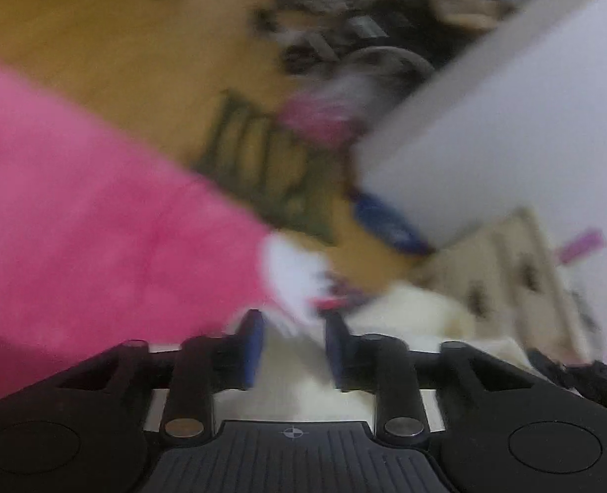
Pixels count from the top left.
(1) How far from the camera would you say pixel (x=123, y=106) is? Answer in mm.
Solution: Roughly 881 mm
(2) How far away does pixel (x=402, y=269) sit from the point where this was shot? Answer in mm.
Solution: Roughly 1366 mm
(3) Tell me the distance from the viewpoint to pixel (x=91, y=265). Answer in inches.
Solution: Roughly 6.7 in
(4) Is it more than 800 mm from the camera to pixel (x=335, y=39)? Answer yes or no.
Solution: Yes
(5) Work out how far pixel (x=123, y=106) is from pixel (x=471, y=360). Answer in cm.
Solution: Roughly 103.9 cm
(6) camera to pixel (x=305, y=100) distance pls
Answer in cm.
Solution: Roughly 130.1 cm
